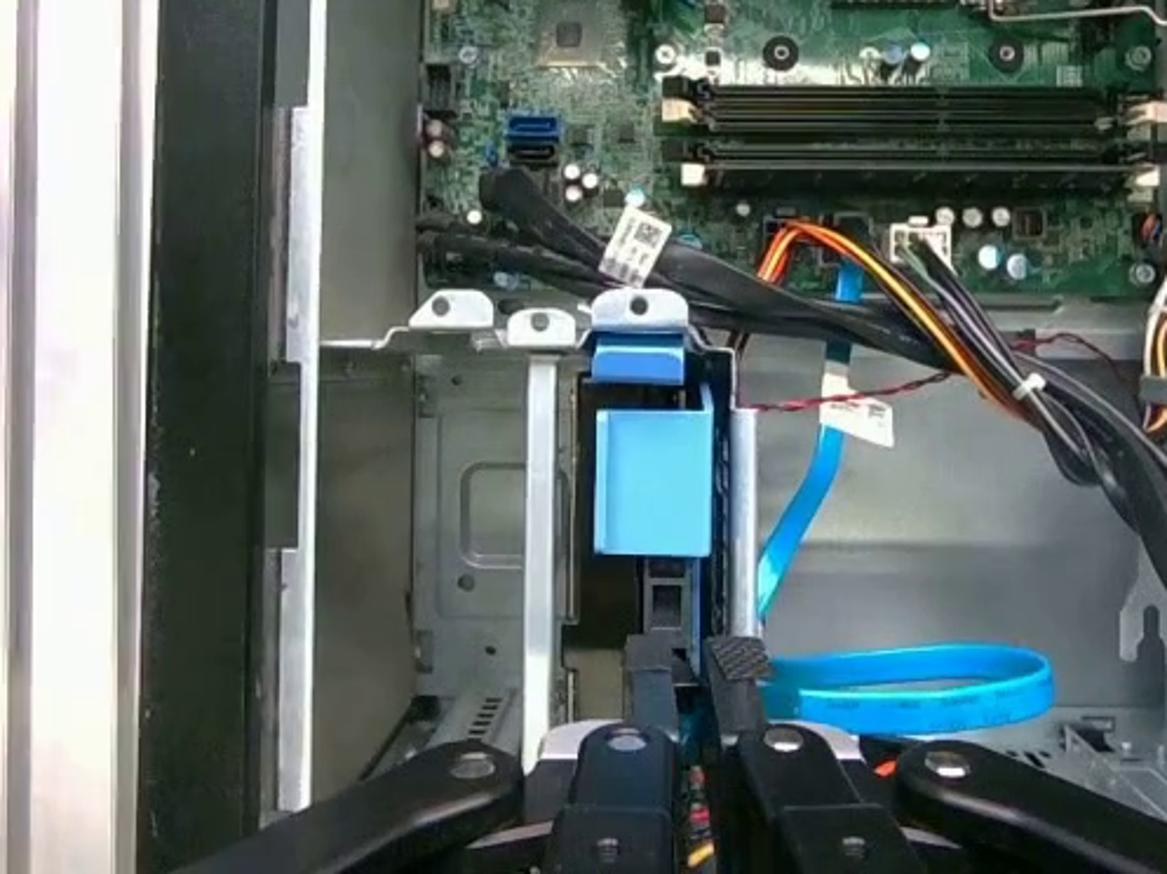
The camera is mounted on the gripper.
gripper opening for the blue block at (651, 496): 0.8 inches
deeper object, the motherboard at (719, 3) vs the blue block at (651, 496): the motherboard
